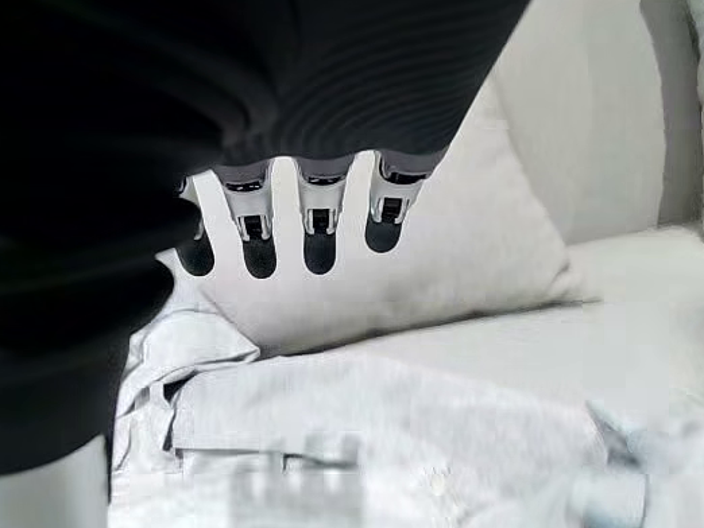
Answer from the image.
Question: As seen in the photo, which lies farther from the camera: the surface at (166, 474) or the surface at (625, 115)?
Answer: The surface at (625, 115).

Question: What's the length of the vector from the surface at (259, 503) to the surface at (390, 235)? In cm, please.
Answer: 21.2 centimetres.

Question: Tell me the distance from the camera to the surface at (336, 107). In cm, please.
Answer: 7.7 centimetres.

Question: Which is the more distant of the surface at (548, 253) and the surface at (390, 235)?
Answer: The surface at (548, 253).

